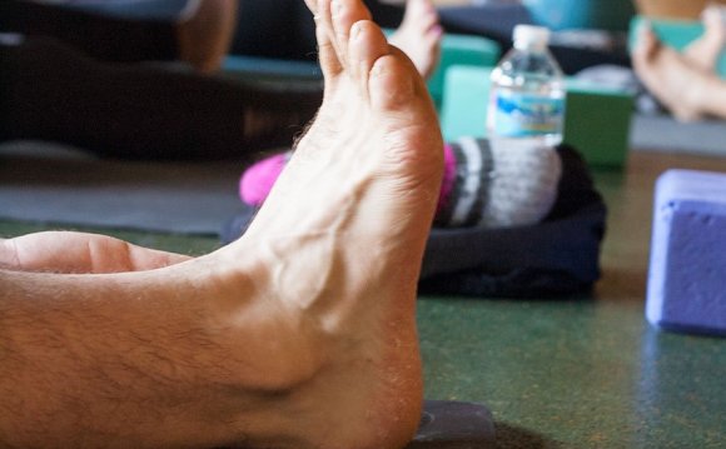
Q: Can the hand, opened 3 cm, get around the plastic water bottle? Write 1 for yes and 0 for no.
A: 0
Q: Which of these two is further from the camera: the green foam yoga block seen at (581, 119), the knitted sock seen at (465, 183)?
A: the green foam yoga block
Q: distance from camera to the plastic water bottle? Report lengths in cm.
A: 157 cm
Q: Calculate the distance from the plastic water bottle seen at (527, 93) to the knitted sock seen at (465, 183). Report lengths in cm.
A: 34 cm
